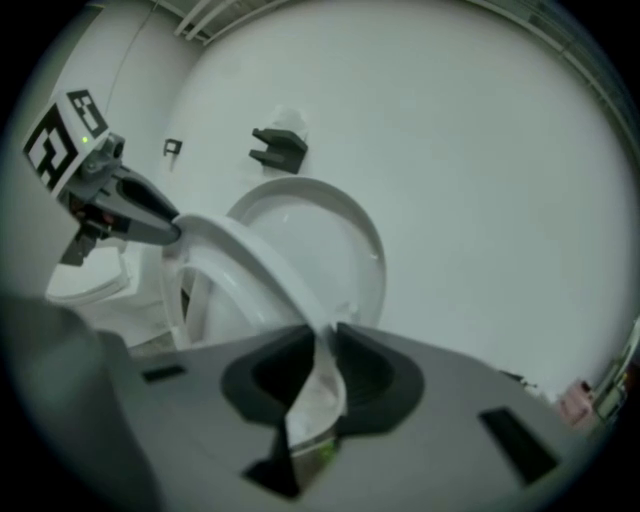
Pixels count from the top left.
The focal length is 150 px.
The distance from the camera to the surface at (287, 129) minus the distance to the surface at (287, 255) comes out to 0.100 m.
The nearer to the camera, of the surface at (287, 252) and the surface at (432, 265), is the surface at (287, 252).
The camera sees the surface at (403, 206) at a depth of 0.355 m.
The estimated depth of the surface at (423, 143) from the camera is 0.306 m.
distance from the surface at (287, 252) to the surface at (395, 207) is roughly 0.294 m
The depth of the surface at (395, 207) is 0.362 m.
The distance of the surface at (432, 265) from the surface at (423, 143) is about 0.330 m.
